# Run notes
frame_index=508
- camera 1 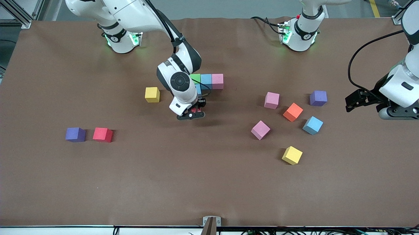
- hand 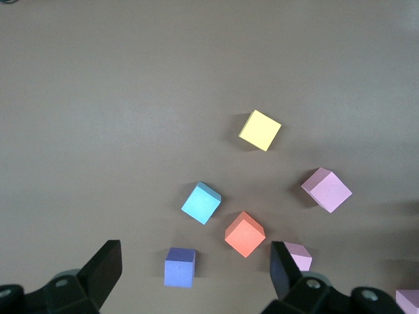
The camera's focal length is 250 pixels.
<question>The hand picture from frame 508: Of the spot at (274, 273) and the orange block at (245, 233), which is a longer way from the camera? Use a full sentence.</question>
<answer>Depth comparison of the spot at (274, 273) and the orange block at (245, 233): the farther is the orange block at (245, 233).</answer>
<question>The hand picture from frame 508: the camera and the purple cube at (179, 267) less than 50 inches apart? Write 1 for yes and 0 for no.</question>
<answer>1</answer>
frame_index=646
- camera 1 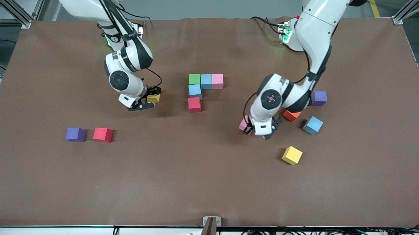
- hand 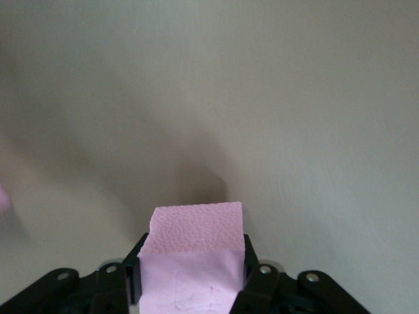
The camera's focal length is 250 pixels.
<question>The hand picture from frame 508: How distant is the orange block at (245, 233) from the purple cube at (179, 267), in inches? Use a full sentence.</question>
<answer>The real-world distance between the purple cube at (179, 267) and the orange block at (245, 233) is approximately 6.3 inches.</answer>
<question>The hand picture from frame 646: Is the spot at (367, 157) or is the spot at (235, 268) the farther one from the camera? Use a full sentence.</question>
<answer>Out of the spot at (367, 157) and the spot at (235, 268), the one further from the camera is the spot at (367, 157).</answer>
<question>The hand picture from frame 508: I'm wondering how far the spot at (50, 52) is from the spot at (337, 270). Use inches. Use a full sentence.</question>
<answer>The spot at (50, 52) lies at a distance from the spot at (337, 270) of about 32.5 inches.</answer>
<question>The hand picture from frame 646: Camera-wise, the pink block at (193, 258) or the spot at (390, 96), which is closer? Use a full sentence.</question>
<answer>The pink block at (193, 258) and the spot at (390, 96) differ in depth, and the closer of them is the pink block at (193, 258).</answer>
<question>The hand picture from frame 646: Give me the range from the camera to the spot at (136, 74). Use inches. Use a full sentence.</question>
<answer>The spot at (136, 74) lies at roughly 7.0 inches from the camera.</answer>
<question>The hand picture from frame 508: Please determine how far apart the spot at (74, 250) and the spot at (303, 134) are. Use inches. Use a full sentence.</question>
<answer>The spot at (74, 250) and the spot at (303, 134) are 23.9 inches apart.</answer>
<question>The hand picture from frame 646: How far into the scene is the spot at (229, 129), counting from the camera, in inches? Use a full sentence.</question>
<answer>Relative to the camera, the spot at (229, 129) sits at a depth of 7.2 inches.</answer>
